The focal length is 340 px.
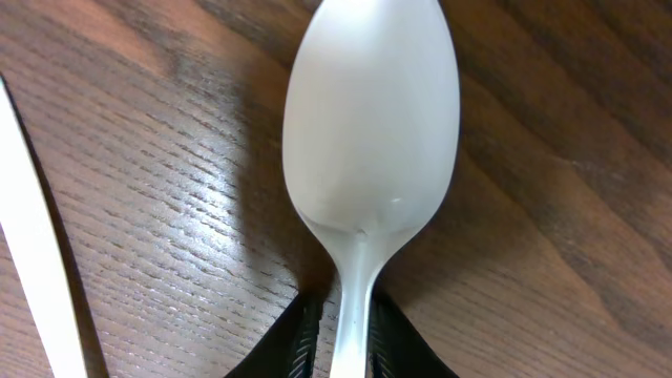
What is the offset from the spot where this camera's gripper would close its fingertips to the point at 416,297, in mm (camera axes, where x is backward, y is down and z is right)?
(-2, -3, 23)

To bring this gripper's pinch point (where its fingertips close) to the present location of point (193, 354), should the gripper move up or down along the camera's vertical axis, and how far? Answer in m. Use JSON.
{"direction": "down", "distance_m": 0.018}

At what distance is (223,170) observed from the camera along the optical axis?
0.082m

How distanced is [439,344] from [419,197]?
54mm

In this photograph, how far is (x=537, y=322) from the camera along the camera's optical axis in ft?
0.335

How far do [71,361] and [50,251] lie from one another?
0.040 m

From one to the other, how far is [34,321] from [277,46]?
10.8 cm

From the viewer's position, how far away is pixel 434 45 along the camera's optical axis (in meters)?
0.068

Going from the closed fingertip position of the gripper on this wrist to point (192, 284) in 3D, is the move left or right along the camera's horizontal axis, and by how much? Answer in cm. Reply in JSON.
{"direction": "left", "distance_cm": 4.0}

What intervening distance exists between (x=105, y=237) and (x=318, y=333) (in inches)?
2.53

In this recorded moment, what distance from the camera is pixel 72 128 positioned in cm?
7.8

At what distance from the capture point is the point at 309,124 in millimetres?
74

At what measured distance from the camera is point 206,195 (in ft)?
0.277

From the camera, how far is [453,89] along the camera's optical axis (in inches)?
2.83

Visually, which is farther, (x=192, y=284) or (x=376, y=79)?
(x=192, y=284)

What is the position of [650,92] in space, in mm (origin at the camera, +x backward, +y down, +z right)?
(-76, -22, 69)

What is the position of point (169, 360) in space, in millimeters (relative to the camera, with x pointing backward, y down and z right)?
(-106, 54, -54)

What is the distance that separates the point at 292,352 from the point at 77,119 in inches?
2.77

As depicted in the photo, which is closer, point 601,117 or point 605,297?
point 601,117

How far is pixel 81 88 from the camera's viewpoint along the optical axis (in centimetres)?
7.4

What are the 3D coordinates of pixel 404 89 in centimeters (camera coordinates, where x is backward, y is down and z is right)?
(-7.1, -2.1, 1.3)

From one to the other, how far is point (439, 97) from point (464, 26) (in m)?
0.015

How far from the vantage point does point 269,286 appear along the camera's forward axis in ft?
0.313

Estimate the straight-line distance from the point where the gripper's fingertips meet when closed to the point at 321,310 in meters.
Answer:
0.006
